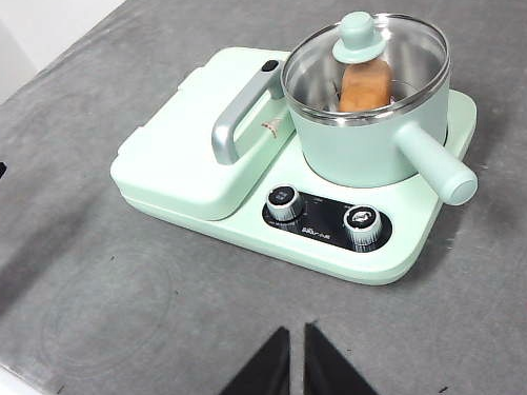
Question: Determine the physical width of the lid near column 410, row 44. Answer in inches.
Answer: Approximately 4 inches.

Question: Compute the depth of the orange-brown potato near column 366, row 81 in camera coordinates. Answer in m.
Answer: About 0.44 meters.

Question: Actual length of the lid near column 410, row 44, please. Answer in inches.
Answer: Looks like 6 inches.

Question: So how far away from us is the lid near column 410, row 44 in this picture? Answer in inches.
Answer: The lid near column 410, row 44 sits about 18 inches away.

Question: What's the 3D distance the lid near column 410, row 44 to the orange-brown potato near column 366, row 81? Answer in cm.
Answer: I'd say 7 centimeters.

